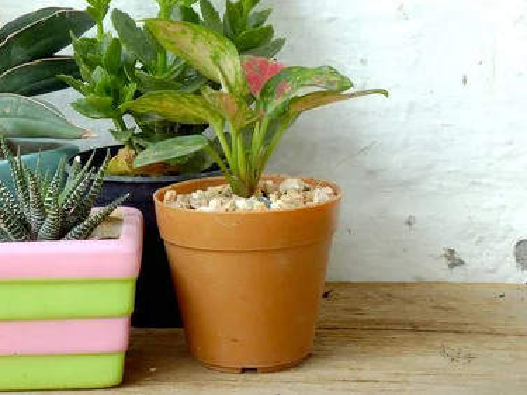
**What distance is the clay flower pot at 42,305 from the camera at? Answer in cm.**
Approximately 83.9 cm

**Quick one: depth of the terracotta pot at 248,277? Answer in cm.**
Approximately 85.0 cm

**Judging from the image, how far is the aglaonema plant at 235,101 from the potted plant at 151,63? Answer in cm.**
Approximately 10.8 cm

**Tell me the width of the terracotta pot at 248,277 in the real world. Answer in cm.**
Approximately 11.2 cm

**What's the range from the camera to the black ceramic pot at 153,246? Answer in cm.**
Approximately 92.8 cm

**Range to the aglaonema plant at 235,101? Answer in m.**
Approximately 0.843 m

